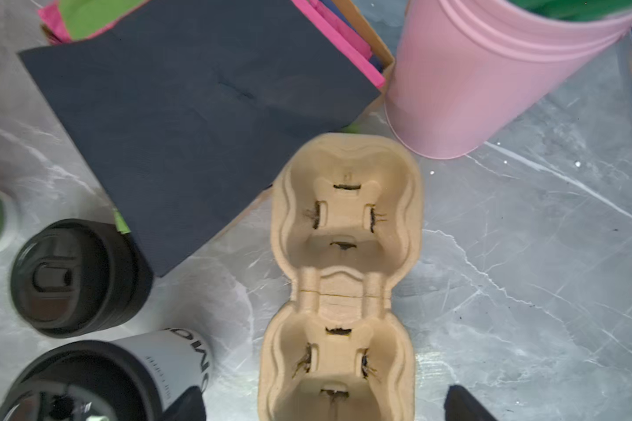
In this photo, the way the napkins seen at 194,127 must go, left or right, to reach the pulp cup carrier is right.
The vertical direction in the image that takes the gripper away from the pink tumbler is down.
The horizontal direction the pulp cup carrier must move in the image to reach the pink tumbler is right.
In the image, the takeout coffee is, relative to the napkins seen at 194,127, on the left.
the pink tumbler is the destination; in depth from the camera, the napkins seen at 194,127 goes closer
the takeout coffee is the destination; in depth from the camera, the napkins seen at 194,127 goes closer
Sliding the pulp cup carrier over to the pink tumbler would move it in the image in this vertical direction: up.
